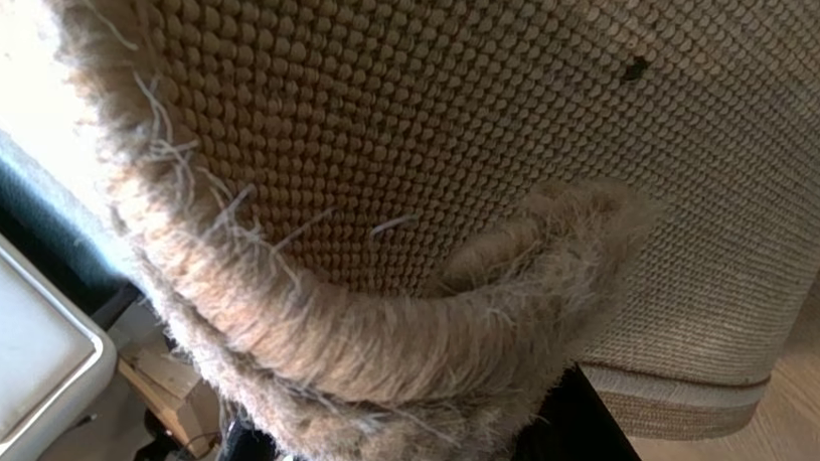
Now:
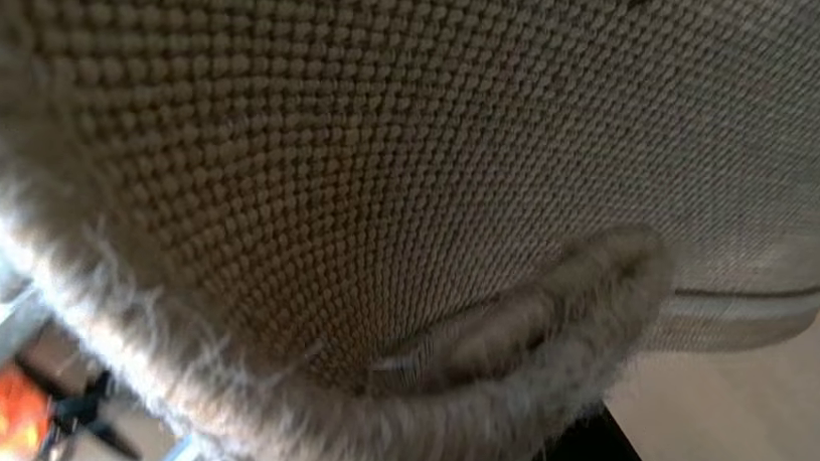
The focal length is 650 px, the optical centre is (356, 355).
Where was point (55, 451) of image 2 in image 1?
out of view
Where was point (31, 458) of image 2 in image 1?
out of view
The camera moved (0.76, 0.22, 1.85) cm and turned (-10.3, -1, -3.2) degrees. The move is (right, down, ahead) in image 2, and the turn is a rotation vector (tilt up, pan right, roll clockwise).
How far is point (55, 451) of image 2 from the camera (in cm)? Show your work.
Match in image 1: out of view, so can't triangulate
Estimated depth ≈ 158.1 cm
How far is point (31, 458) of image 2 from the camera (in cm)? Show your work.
Match in image 1: out of view, so can't triangulate
Estimated depth ≈ 152.7 cm
